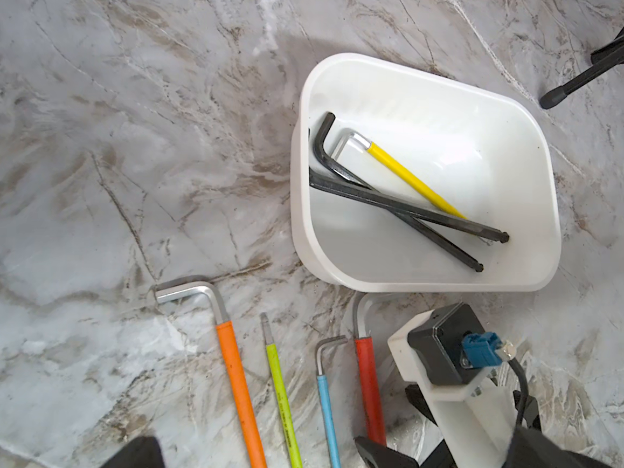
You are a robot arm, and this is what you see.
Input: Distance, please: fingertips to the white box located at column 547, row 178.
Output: 31.6 cm
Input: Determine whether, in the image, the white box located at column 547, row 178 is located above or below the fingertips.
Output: above
